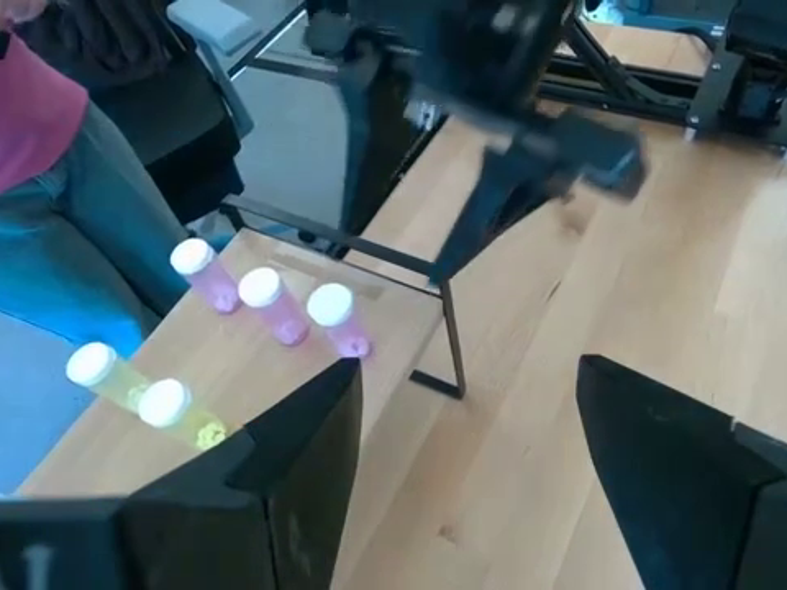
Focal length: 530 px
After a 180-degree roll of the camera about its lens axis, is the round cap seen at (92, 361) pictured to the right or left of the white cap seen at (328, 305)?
Right
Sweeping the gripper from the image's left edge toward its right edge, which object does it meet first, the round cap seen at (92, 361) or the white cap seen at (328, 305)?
The round cap
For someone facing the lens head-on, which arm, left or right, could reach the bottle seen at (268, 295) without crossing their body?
Right
